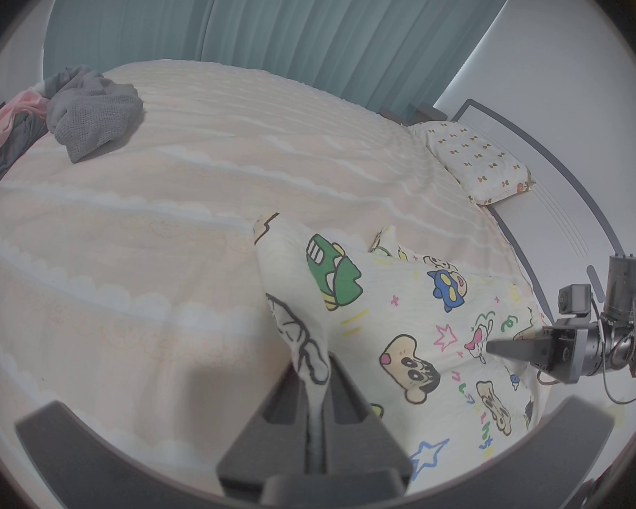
Say the depth of the spot at pixel (157, 287). A rough figure will do.
88 millimetres

which of the spot at pixel (240, 269) and the spot at pixel (342, 93) does the camera see from farther away
The spot at pixel (342, 93)

Please estimate how far the spot at pixel (240, 269) lies from the spot at pixel (393, 105). A rough figure will do.
1743 millimetres

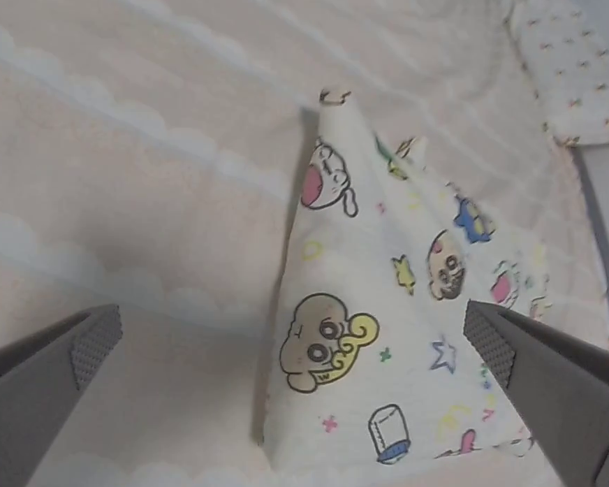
Say the depth of the spot at pixel (162, 215). A rough figure will do.
162 millimetres

which of the spot at pixel (407, 14) and the spot at pixel (560, 134) does the camera see from farther away
The spot at pixel (560, 134)

Please estimate how far the spot at pixel (560, 134) lies from the spot at pixel (370, 172). A rough figure will do.
875 millimetres

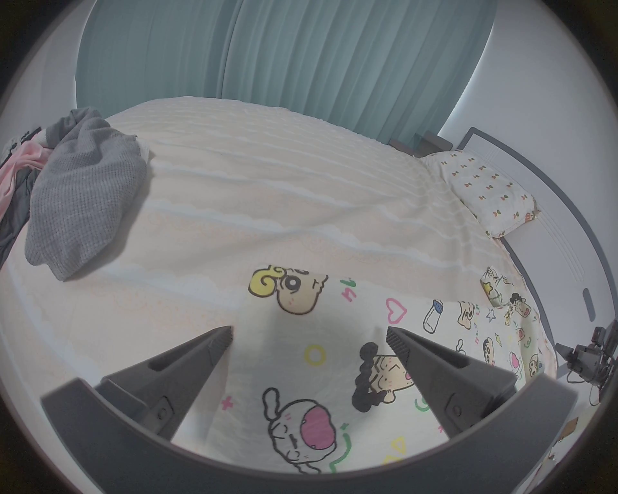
Say the depth of the spot at pixel (246, 229). A rough figure will do.
140 millimetres

which of the spot at pixel (357, 127) and the spot at pixel (443, 328) does the camera see from farther away
The spot at pixel (357, 127)

Please estimate how far the spot at pixel (457, 203) lies from the spot at pixel (314, 110). A rough figure will do.
1033 millimetres

